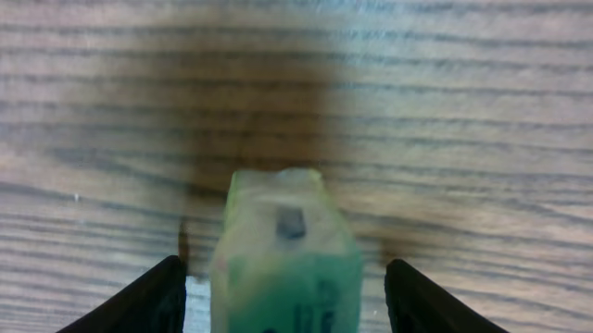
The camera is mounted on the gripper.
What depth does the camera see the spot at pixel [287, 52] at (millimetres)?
84 mm
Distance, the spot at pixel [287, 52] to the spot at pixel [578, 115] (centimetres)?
8.9 cm
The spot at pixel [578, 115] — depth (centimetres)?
9.0 cm
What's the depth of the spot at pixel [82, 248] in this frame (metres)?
0.099 m
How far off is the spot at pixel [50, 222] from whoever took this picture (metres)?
0.096 m
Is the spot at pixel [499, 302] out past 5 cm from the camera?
yes
